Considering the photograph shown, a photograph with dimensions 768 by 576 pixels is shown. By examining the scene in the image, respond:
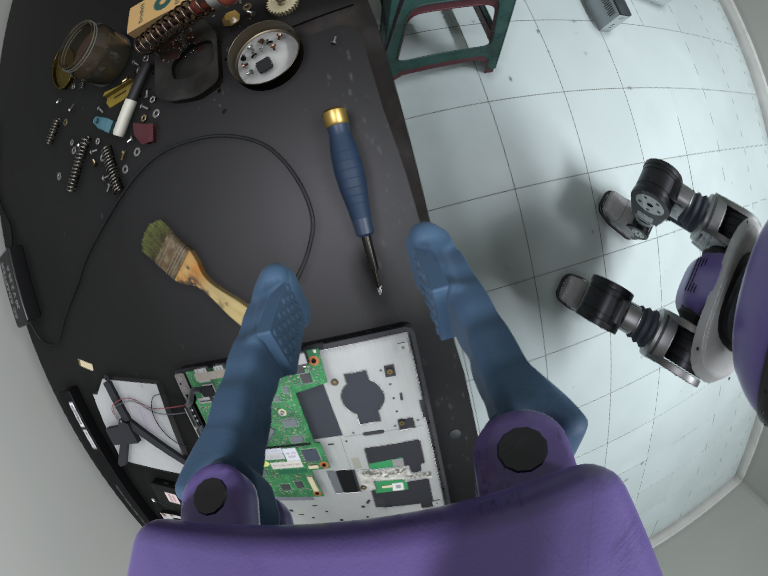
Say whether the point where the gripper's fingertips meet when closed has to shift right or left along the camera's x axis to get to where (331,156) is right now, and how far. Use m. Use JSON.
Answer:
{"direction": "left", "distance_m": 0.027}

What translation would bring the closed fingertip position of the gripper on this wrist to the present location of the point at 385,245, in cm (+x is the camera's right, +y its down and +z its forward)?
(1.3, -2.9, 13.0)

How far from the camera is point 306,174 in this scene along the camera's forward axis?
0.25 m

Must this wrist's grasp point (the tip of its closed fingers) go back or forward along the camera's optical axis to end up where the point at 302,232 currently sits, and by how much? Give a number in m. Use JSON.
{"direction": "forward", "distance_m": 0.128}

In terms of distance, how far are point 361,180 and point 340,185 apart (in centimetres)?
1.6

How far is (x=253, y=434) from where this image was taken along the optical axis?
3.20 inches

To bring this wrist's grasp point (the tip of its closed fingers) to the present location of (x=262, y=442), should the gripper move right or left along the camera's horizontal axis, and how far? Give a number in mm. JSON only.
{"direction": "left", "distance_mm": 23}

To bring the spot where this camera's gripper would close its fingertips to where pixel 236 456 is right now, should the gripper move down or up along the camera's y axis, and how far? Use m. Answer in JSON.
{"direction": "down", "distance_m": 0.046}

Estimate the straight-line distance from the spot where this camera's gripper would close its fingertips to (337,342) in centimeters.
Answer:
14.3

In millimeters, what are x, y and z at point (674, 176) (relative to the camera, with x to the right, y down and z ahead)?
(735, -282, 592)

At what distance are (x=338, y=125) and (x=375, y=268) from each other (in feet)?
0.37

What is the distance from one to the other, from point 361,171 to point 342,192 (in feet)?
0.07

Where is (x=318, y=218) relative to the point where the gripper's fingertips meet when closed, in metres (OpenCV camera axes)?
(-0.041, -0.050, 0.126)

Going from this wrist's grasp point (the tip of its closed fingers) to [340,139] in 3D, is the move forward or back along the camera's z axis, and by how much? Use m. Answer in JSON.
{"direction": "forward", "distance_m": 0.093}

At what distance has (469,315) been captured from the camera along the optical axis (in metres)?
0.09

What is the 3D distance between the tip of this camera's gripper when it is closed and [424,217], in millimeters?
145

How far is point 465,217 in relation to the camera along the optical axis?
992mm

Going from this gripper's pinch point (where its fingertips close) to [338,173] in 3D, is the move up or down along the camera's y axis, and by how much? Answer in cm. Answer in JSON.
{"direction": "up", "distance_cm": 7.9}

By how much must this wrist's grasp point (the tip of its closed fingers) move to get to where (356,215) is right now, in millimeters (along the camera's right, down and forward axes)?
(-9, -49, 109)

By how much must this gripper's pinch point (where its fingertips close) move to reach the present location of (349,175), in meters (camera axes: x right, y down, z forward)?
(-0.013, -0.076, 0.098)
